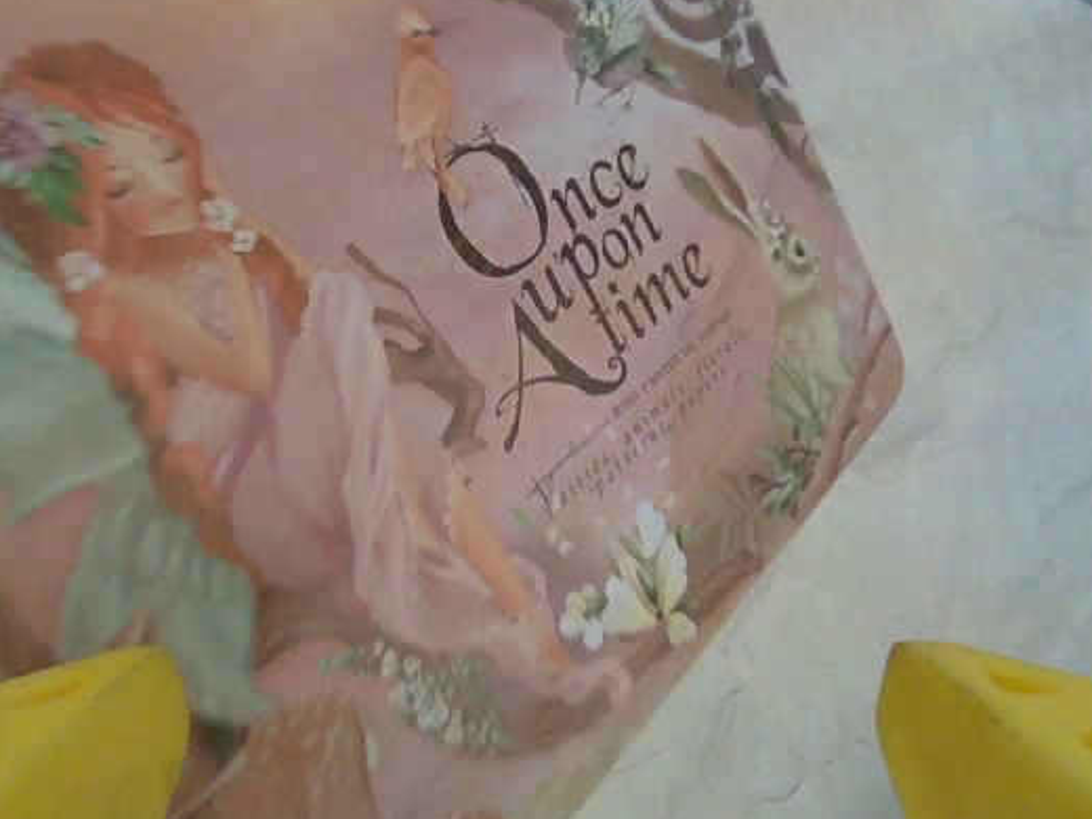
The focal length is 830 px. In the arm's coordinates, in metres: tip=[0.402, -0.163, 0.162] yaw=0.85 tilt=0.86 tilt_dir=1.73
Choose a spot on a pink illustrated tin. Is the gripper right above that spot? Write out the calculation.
Pink illustrated tin: at (389, 353)
Where the gripper would land: (327, 635)
Gap right in the image: about 0.010 m
Gap up in the image: about 0.048 m
Image right, in the arm's axes = (cos(yaw), sin(yaw)) = (cos(0.85), sin(0.85)) = (0.660, 0.751)
Image up, in the arm's axes = (-sin(yaw), cos(yaw)) = (-0.751, 0.660)
Move = gap right * image right + gap up * image up = 0.010 * (0.660, 0.751) + 0.048 * (-0.751, 0.660) = (-0.029, 0.039) m
New position = tip + move = (0.402, -0.163) + (-0.029, 0.039) = (0.373, -0.124) m
Distance to move = sqrt((-0.029)^2 + 0.039^2) = 0.049 m
Lined up (within 0.02 m)? 0.049 >= 0.02, so no
